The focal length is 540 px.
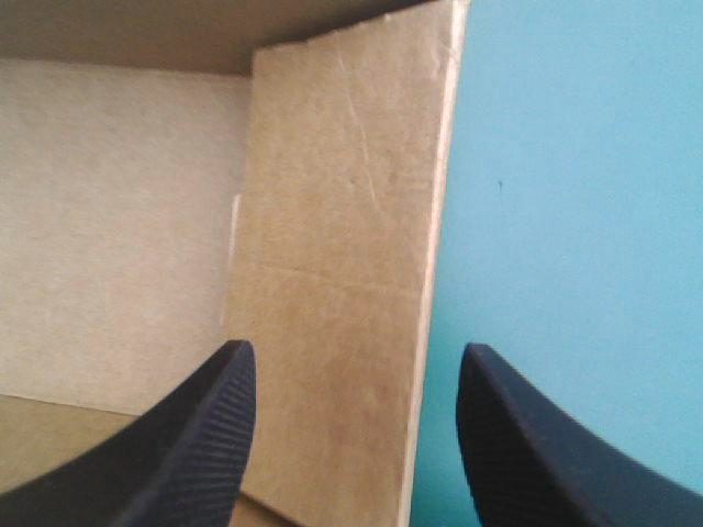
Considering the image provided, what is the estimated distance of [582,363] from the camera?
26.1cm

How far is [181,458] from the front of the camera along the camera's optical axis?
0.075m

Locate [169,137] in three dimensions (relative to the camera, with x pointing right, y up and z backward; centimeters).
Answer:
(-9.5, 5.3, -28.5)

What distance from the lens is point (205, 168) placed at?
282 mm

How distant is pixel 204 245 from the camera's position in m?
0.280

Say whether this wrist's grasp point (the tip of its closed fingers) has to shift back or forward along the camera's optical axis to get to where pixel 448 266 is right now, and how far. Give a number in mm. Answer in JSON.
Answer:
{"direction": "forward", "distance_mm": 150}

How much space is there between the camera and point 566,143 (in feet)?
0.884

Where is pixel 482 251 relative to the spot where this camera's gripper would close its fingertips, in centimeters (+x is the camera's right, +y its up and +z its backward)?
(6.5, 2.5, -14.9)

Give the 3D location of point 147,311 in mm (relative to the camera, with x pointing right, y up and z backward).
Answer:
(-104, -38, -281)

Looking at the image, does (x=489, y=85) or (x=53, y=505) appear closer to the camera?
(x=53, y=505)

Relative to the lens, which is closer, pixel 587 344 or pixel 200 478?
pixel 200 478

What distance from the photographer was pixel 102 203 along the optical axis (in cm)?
28.7

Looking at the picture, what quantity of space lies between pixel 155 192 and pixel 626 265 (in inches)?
9.38

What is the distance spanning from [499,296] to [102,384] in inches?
8.11

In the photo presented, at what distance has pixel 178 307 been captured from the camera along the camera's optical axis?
28.0 cm

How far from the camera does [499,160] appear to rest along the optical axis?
273 mm

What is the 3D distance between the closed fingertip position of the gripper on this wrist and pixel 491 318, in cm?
16.1

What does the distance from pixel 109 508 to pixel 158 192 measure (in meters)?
0.241

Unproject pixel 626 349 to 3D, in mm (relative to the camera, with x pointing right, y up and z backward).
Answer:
(131, -53, -260)

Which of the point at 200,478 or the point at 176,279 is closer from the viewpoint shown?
the point at 200,478

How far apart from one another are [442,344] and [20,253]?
225mm

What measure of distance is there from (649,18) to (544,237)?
119mm

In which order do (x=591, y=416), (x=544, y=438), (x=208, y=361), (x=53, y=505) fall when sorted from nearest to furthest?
1. (x=53, y=505)
2. (x=544, y=438)
3. (x=208, y=361)
4. (x=591, y=416)

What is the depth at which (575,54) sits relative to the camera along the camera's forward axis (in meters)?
0.271

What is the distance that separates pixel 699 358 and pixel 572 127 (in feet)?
0.405

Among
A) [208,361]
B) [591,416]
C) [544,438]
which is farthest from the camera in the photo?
[591,416]

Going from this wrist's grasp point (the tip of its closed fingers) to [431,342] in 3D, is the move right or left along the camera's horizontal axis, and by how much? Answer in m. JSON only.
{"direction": "right", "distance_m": 0.039}
